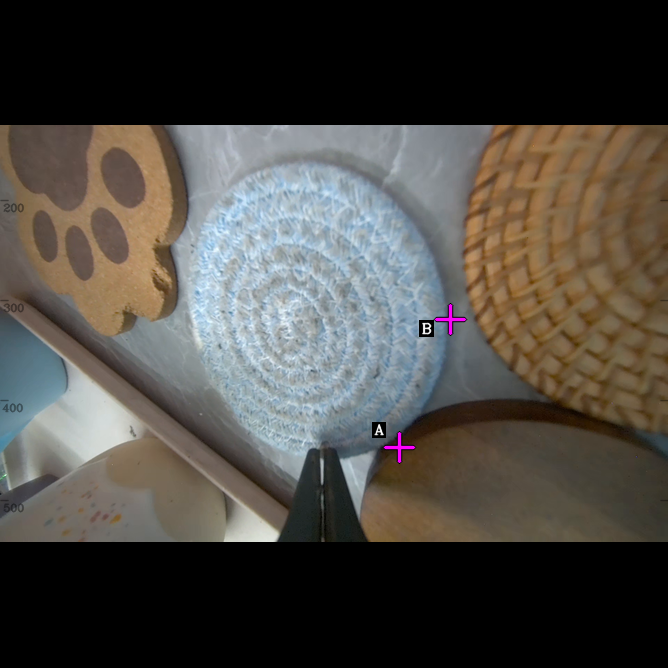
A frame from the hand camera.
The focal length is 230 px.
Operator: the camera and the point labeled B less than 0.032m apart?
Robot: No.
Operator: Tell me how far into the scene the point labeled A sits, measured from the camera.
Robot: 0.085m.
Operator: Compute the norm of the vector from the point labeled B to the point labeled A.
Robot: 0.046m.
